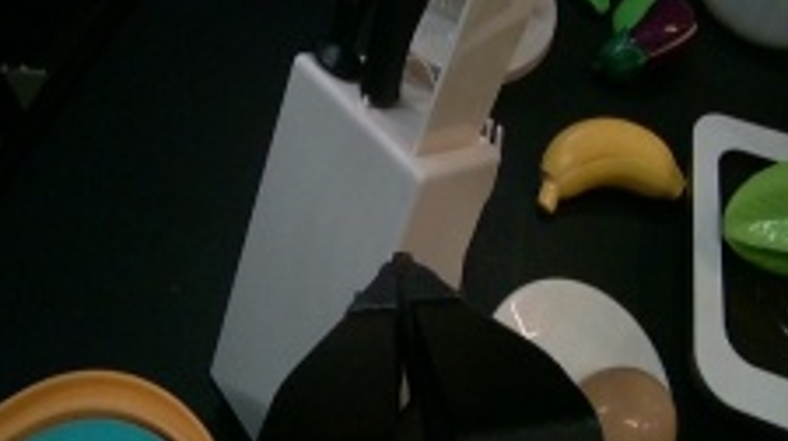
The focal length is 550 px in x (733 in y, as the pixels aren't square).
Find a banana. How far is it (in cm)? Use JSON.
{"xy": [590, 155], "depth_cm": 33.6}
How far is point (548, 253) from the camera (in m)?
0.331
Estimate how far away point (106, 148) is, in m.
0.362
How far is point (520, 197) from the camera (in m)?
0.351
